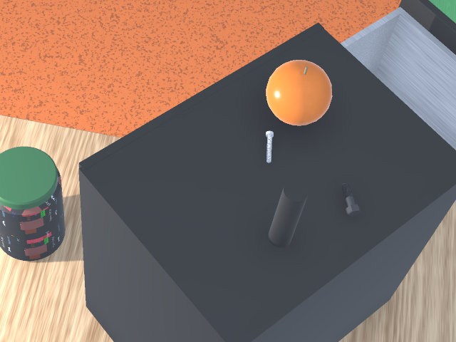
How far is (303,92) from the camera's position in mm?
835

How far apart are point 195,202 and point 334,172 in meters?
0.144

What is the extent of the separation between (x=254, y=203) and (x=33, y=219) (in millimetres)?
328

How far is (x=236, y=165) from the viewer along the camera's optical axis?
2.781 feet

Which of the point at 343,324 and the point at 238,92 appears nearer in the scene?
the point at 238,92

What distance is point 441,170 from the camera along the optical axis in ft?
2.865

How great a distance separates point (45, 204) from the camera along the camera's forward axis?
3.357ft

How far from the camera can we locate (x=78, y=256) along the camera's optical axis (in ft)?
3.717

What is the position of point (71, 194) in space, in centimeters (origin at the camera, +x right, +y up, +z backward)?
(-21.4, -3.3, -118.1)

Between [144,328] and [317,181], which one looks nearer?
[317,181]

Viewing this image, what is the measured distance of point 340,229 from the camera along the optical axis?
822 millimetres

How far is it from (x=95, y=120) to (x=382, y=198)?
55.61 inches

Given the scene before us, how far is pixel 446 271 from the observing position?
118.5 centimetres

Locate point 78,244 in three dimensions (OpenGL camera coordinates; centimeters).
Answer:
(-19.8, -9.7, -114.3)

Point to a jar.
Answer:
(30,204)

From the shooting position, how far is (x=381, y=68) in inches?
44.20

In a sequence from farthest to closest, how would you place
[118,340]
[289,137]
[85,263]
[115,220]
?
1. [118,340]
2. [85,263]
3. [289,137]
4. [115,220]

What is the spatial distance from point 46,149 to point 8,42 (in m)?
1.139
